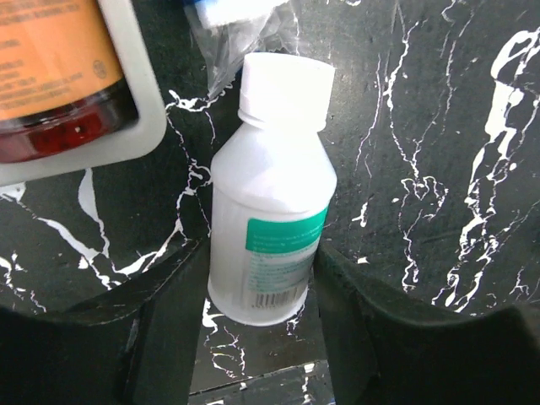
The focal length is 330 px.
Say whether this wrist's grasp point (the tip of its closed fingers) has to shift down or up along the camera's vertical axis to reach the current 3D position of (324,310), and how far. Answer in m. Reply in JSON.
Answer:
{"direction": "down", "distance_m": 0.022}

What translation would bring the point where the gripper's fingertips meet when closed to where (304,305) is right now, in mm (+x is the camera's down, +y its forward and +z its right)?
(44, 59, 27)

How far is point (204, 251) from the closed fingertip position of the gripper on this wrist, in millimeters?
25

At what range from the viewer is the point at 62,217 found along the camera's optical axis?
0.138 metres

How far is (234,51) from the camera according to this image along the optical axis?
0.119 m

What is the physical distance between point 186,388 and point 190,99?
105 mm

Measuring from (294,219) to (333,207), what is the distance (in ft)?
0.213

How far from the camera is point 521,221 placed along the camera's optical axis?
21.3 cm

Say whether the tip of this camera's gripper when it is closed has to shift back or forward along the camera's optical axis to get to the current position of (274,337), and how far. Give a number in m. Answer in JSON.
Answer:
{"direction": "forward", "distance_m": 0.070}

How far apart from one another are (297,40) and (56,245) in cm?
13.2

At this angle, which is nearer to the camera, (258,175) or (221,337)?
(258,175)

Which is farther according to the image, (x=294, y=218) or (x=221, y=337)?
(x=221, y=337)

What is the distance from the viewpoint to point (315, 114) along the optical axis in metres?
0.104

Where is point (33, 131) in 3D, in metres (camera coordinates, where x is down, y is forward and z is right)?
(-0.017, 0.077, -0.054)

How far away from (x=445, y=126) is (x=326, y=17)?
81mm

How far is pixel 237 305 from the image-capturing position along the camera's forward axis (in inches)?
5.13

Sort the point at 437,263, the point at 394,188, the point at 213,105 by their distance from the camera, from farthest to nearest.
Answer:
1. the point at 437,263
2. the point at 394,188
3. the point at 213,105

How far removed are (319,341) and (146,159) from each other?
177 mm

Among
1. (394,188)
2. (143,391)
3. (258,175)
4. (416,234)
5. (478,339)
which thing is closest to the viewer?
(478,339)

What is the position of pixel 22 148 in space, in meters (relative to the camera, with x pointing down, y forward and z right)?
(-0.014, 0.080, -0.059)

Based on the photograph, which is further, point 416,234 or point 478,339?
point 416,234

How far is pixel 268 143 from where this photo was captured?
0.104m

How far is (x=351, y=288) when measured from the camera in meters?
0.090

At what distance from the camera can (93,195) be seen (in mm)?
136

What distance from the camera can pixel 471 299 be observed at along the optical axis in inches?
9.94

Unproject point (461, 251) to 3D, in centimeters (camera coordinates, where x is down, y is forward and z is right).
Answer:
(3.1, 21.6, 13.0)

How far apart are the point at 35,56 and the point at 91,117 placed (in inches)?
0.66
